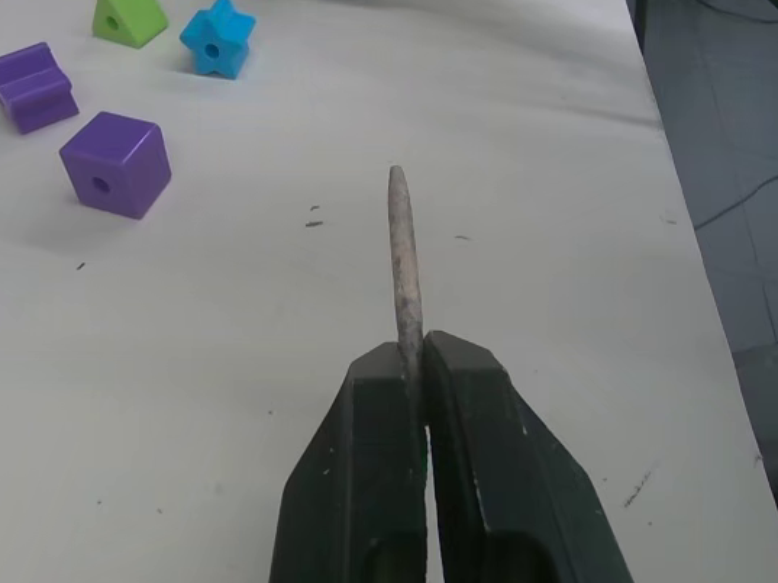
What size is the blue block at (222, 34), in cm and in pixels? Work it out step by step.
True span ≈ 3.8 cm
Edge pixels: (195, 70), (240, 13)
Span in the image = √((240 - 195)² + (70 - 13)²) = 73 px
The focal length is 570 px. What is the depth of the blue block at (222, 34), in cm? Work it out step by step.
Distance = focal length · true span / span in the image = 570 · 3.8 / 73 = 29.7 cm
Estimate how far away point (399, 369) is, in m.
0.08
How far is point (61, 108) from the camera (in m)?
0.27
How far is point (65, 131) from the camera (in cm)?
27.6
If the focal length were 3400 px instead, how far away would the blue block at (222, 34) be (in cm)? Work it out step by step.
Distance = focal length · true span / span in the image = 3400 · 3.8 / 73 = 177.0 cm
